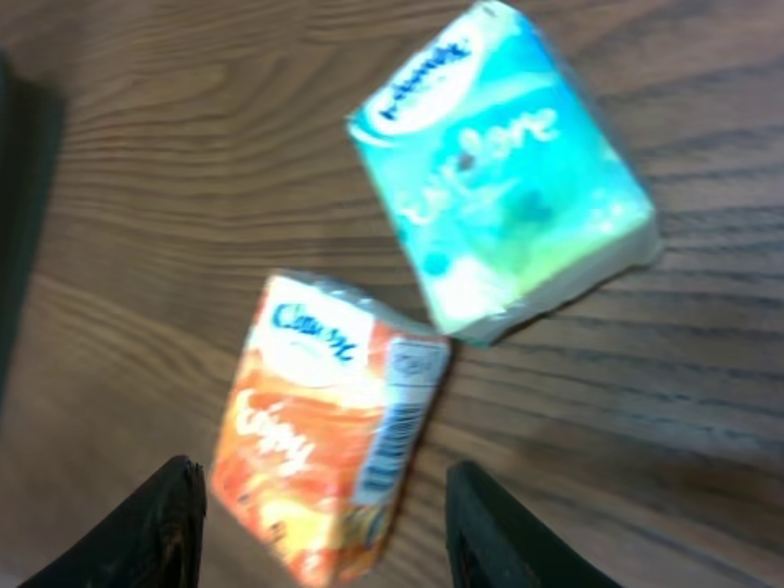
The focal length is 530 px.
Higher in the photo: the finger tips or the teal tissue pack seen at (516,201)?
The teal tissue pack seen at (516,201) is higher in the photo.
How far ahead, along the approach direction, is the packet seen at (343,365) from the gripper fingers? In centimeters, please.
4.6 centimeters from the fingertips.
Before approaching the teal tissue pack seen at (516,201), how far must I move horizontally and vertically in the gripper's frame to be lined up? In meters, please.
Move the gripper 0.039 meters to the right and 0.041 meters up.
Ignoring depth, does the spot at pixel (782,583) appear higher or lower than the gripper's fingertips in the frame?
In the frame, the spot at pixel (782,583) appears lower than the gripper's fingertips.
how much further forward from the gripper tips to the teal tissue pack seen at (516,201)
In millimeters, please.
Around 42 millimeters to go.
